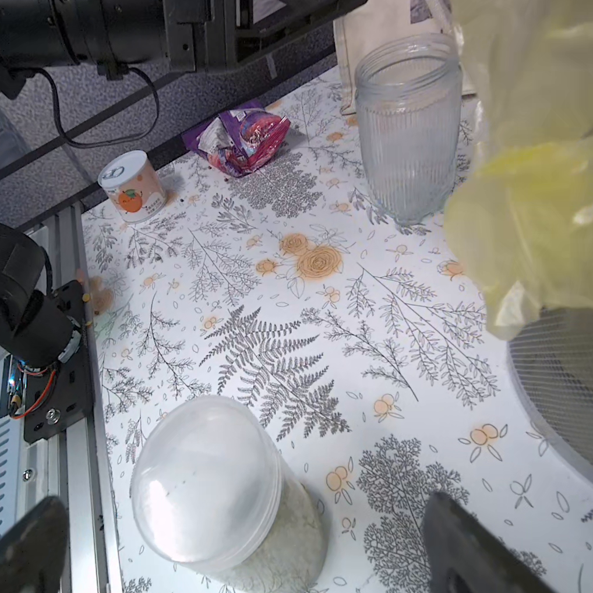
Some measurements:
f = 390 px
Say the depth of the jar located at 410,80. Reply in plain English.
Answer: The depth of the jar located at 410,80 is 315 mm.
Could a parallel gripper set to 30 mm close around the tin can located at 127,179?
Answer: No
